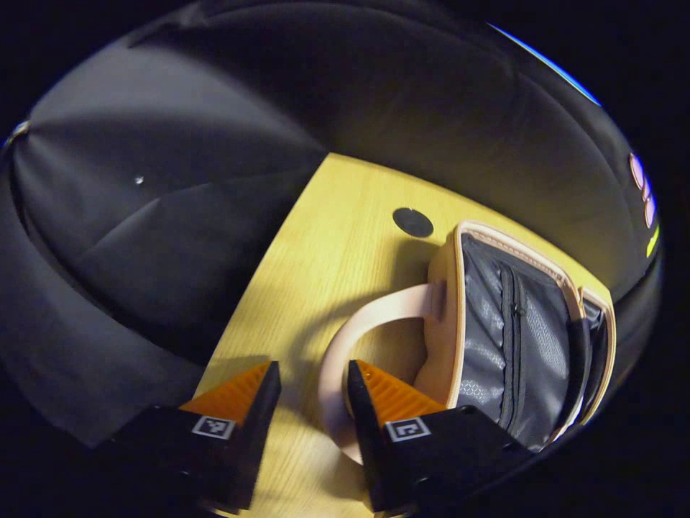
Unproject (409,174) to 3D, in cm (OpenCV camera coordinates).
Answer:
(10.0, -14.5, 31.9)

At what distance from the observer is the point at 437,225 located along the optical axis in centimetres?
27.5

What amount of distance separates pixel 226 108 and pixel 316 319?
28.5 centimetres

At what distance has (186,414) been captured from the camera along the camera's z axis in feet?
0.174

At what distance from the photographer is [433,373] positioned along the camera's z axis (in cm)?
12.7

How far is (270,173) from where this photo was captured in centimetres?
29.4

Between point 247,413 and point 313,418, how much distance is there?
8.9 cm

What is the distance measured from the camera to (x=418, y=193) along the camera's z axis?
11.87 inches

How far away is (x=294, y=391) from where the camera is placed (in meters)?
0.142

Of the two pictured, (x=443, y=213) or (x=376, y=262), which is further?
(x=443, y=213)

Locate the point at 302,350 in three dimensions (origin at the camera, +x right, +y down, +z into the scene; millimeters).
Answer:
(-31, 80, 162)

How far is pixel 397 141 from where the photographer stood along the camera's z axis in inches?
10.24

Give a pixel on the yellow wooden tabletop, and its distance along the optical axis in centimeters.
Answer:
[325, 244], 22.0 centimeters

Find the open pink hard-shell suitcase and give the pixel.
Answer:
(508,323)

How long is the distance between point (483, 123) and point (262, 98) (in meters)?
0.263

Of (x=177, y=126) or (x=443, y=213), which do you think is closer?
(x=177, y=126)

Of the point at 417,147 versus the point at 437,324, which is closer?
the point at 437,324

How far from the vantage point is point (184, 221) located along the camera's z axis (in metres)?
0.227

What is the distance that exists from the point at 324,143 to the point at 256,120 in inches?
4.03
